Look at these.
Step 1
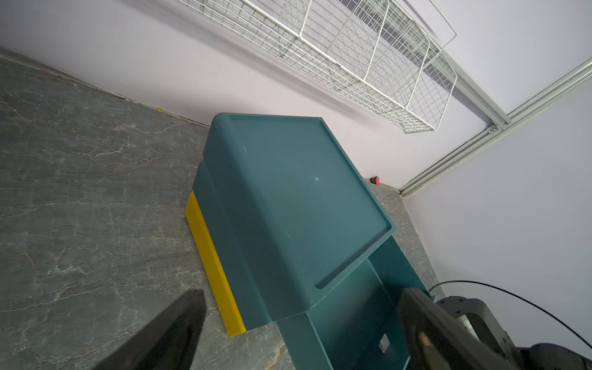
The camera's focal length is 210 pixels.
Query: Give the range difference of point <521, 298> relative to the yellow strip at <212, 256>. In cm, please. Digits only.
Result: 26.7
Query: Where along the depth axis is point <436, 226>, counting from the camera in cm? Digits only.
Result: 77.7
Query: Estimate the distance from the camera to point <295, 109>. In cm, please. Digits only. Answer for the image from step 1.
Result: 54.8
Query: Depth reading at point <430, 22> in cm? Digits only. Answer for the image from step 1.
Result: 40.9
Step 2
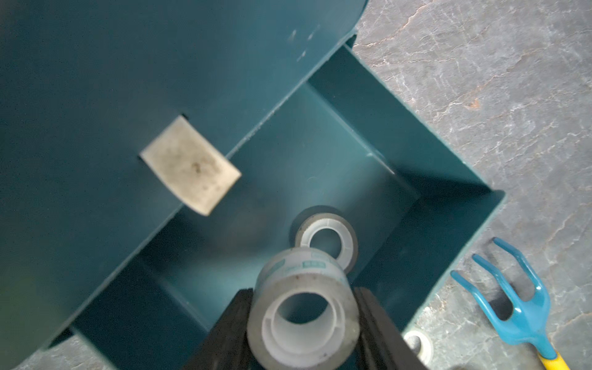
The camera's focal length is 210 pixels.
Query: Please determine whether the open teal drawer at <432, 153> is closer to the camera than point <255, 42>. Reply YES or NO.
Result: NO.
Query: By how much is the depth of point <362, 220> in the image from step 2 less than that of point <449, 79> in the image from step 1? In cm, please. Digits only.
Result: 32.2
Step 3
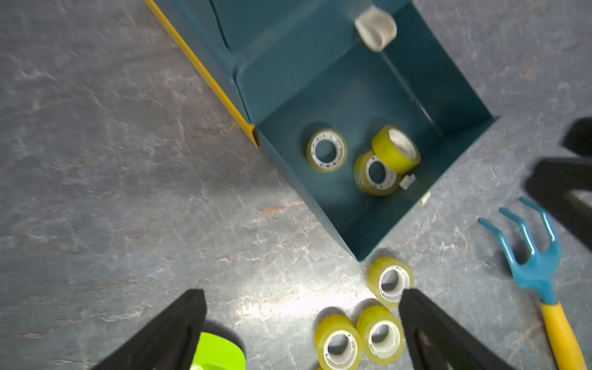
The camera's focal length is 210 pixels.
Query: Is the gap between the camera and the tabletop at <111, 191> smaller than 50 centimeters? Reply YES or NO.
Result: YES.
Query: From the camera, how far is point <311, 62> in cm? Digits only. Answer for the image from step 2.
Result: 8.7
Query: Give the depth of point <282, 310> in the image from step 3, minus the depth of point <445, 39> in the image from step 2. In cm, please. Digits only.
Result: -5.0
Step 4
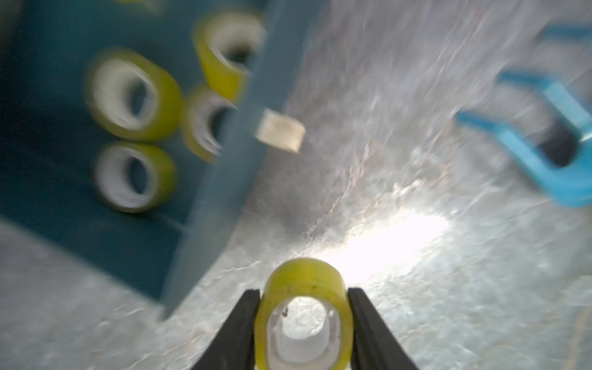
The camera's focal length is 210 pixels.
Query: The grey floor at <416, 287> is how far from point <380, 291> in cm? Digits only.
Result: 2.5
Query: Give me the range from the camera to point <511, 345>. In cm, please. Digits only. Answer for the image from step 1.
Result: 27.2
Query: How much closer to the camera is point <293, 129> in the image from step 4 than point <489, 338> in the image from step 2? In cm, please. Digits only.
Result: 12.7
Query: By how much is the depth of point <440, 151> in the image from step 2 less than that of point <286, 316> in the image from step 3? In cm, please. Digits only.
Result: 9.9
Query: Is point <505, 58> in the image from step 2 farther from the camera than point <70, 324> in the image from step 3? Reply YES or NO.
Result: YES.
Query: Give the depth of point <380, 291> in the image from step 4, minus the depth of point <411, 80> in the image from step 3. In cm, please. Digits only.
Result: -9.3
